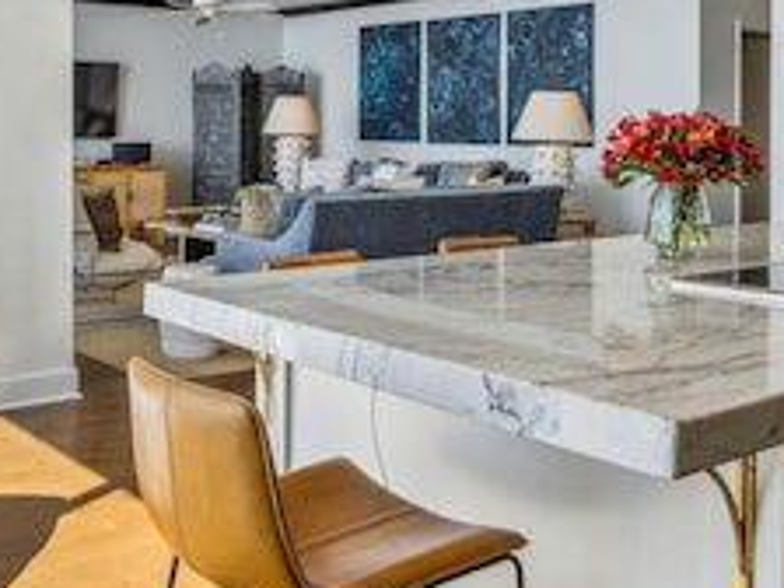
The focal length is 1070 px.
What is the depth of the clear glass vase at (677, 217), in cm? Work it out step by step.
Edge pixels: (677, 184), (677, 258)
True size ~ 17.7 cm
Size in pixels = 258 - 184 = 74 px
Depth = focal length * true size / size in pixels = 1070 * 17.7 / 74 = 255.9 cm
